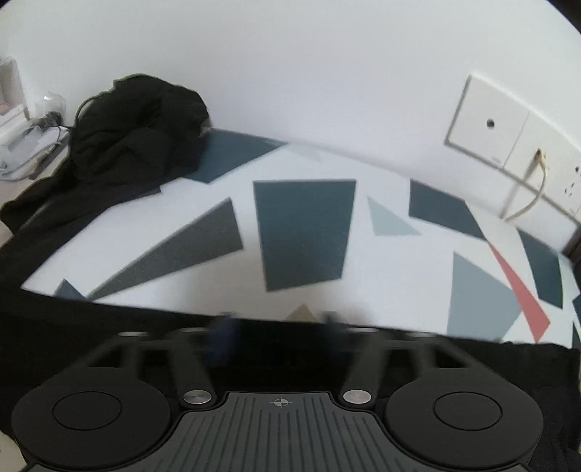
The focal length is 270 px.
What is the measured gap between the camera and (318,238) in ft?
0.759

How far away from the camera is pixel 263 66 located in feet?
0.894

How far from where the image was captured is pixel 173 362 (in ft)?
0.234

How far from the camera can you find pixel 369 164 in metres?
0.315

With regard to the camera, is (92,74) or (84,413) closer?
(84,413)

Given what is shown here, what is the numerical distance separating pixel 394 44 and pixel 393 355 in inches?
11.63

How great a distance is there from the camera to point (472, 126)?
22.9 centimetres

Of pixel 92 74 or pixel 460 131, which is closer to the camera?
pixel 460 131

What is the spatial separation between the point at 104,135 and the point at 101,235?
100 millimetres

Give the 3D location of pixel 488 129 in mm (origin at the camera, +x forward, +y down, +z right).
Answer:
(221, -142, 246)

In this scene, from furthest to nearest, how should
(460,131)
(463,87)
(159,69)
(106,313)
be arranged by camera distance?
(159,69) > (460,131) > (463,87) > (106,313)

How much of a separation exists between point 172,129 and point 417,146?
0.280 metres

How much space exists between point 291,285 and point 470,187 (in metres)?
0.279

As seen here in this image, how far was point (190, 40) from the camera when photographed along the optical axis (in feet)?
0.863

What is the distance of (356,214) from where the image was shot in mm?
255

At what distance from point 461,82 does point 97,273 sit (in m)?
0.407

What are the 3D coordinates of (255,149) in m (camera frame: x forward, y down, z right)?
(0.317, -0.125, -0.027)

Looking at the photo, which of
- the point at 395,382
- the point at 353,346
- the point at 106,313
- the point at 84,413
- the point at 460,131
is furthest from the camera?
the point at 460,131

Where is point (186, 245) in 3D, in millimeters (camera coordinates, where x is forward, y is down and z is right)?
(219, -6, -76)

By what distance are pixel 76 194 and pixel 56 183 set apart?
0.133 ft

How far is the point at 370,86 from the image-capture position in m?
0.252

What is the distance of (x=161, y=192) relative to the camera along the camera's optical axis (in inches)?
10.19

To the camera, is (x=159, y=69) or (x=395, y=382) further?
(x=159, y=69)
